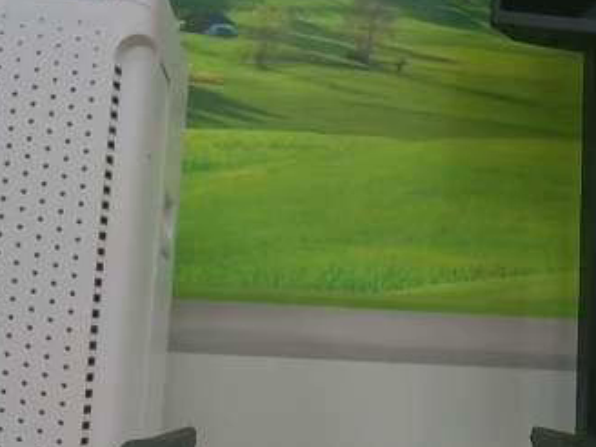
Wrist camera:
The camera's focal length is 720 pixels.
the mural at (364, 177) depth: 47.0in
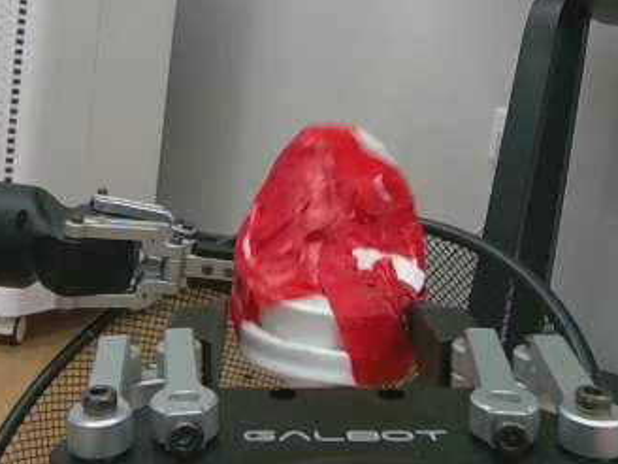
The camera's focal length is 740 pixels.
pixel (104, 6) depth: 41.9in
